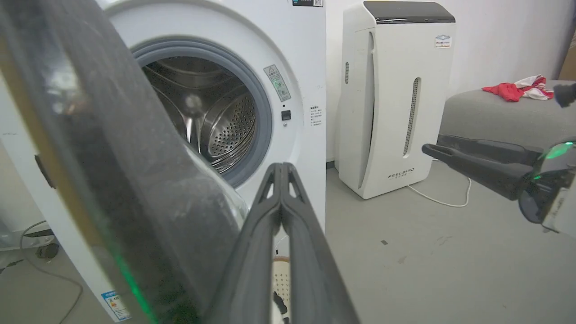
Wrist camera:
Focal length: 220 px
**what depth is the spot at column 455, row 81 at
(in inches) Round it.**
roughly 48 inches

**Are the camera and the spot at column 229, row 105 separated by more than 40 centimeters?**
yes

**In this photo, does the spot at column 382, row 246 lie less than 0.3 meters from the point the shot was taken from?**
no

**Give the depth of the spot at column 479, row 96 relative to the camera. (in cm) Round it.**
roughly 113 centimeters

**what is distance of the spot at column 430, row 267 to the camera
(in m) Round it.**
roughly 0.65 meters

